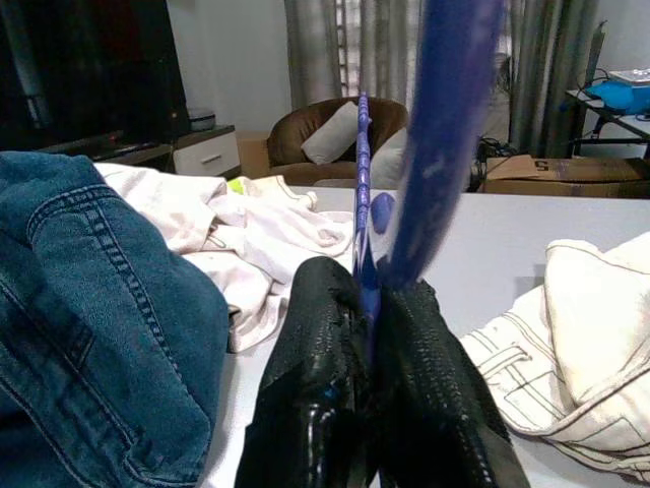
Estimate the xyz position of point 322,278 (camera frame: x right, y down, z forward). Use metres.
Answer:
(0.000, 0.008, 0.085)

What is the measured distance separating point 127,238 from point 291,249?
19.0 centimetres

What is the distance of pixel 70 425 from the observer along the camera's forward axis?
24.2 cm

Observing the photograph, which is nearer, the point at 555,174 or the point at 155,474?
the point at 155,474

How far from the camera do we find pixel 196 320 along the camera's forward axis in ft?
0.88

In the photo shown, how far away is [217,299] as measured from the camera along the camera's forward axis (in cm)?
31.8

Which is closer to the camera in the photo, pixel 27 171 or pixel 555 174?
pixel 27 171

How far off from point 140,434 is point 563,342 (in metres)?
0.27

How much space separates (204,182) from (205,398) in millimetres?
275

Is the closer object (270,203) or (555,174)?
(270,203)

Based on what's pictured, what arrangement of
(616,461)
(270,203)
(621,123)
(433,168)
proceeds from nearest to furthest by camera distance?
(433,168) < (616,461) < (270,203) < (621,123)

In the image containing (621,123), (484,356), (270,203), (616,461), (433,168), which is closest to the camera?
(433,168)

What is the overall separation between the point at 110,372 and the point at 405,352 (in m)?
0.22

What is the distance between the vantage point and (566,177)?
1256 millimetres

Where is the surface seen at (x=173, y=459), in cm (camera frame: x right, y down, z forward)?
(-8.4, 12.5, 23.4)

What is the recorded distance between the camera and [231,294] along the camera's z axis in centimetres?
35.2

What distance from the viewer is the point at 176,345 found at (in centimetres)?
24.4

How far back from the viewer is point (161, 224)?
0.39 metres

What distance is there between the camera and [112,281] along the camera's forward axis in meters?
0.24

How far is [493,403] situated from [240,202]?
432 millimetres

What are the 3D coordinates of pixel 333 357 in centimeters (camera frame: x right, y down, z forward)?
(0.2, 1.9, 6.4)

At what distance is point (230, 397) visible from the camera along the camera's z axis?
28.7 cm

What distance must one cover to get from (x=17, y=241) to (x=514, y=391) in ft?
1.05
